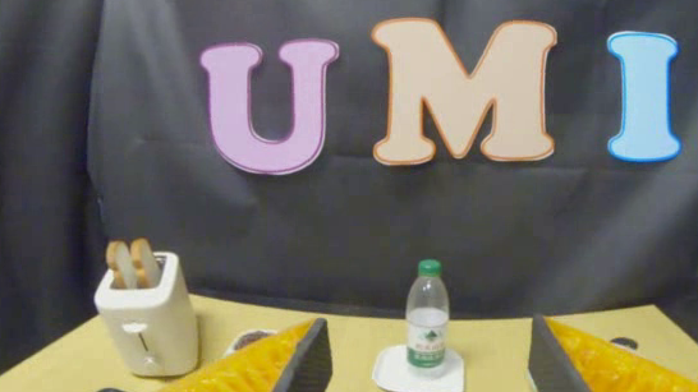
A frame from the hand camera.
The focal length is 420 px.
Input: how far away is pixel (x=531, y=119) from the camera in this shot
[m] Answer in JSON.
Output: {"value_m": 0.754}
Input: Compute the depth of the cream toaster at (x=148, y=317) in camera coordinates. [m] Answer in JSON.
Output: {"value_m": 0.538}
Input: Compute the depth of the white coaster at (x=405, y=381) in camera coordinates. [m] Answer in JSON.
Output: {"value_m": 0.590}
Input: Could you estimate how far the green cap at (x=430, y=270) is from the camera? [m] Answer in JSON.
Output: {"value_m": 0.563}
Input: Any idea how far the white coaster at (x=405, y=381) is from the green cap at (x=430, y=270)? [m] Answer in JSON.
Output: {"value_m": 0.218}
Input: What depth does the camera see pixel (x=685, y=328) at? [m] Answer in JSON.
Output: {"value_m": 0.744}
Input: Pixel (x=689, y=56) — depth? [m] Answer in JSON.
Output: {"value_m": 0.642}
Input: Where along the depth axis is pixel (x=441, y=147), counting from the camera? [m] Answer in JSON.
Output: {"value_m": 0.804}
